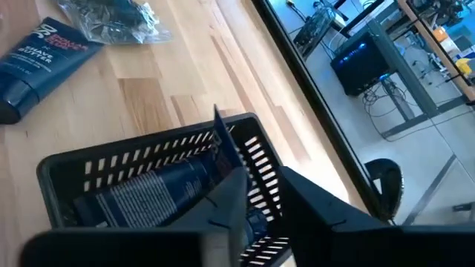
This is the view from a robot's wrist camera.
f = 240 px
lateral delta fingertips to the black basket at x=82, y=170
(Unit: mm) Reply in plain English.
Estimate: 97 mm to the left.
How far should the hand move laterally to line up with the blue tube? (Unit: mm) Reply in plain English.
About 149 mm to the left, I think.
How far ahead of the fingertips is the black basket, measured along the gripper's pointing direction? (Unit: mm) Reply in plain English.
The black basket is 17 mm ahead.
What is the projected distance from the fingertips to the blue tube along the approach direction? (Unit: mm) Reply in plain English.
Roughly 80 mm ahead of the tips.
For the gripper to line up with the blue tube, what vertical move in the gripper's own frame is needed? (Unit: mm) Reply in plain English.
Estimate: 47 mm up.
